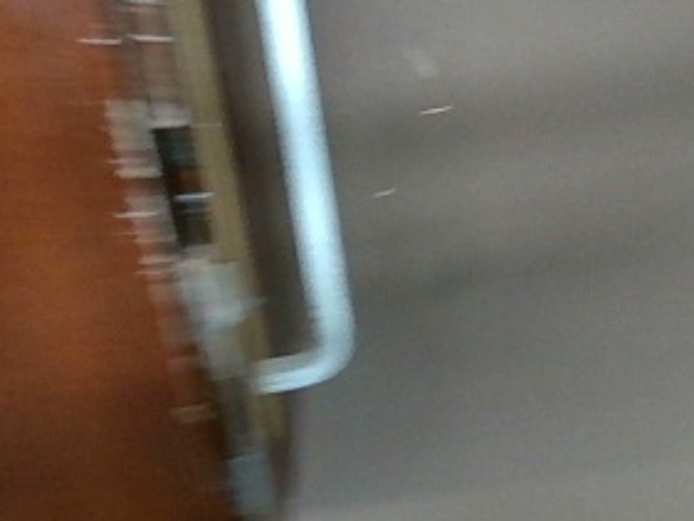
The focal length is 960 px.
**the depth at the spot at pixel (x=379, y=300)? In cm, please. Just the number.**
49.3

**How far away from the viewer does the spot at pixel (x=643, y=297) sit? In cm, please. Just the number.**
49.7

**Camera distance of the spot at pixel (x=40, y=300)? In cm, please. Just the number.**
25.9

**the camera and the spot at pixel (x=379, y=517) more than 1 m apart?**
no

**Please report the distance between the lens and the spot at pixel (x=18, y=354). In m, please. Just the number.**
0.265

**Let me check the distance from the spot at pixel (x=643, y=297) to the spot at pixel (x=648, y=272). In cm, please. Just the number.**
1.4

